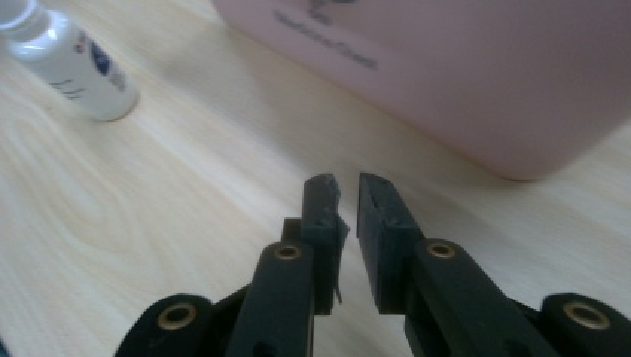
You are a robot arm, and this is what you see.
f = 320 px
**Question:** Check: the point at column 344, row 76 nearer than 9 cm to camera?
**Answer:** no

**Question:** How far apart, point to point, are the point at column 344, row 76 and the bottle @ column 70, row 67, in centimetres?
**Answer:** 12.9 cm

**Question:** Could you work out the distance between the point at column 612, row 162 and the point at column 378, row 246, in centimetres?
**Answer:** 12.0 cm

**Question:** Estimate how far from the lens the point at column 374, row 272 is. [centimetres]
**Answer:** 8.0 cm

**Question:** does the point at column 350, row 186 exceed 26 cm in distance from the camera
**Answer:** no

